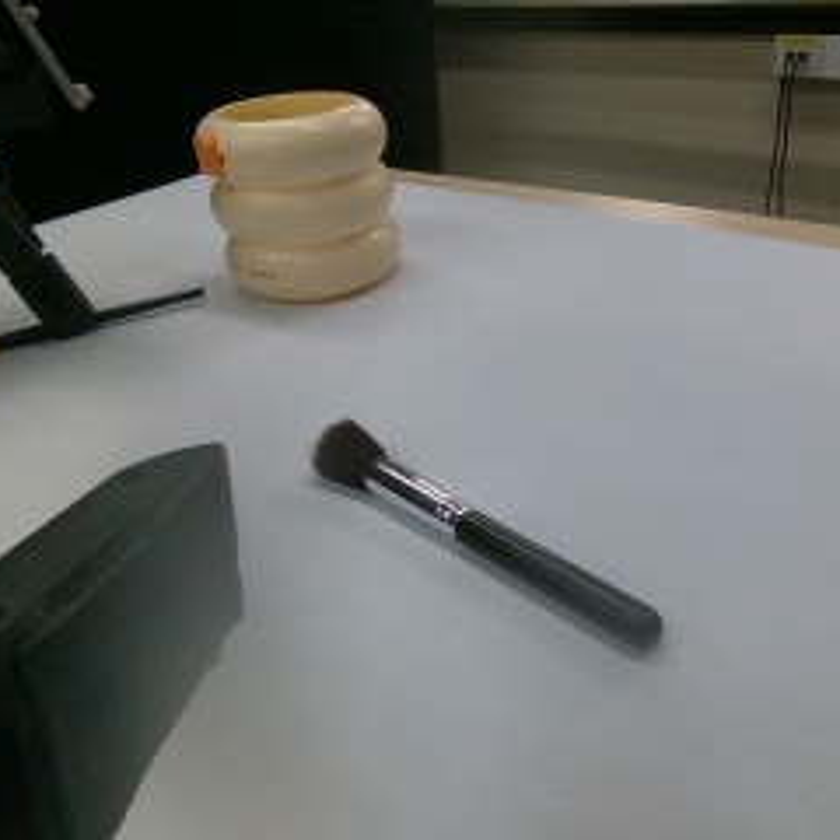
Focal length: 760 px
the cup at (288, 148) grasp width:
3.8 in
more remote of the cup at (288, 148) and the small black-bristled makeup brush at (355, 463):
the cup
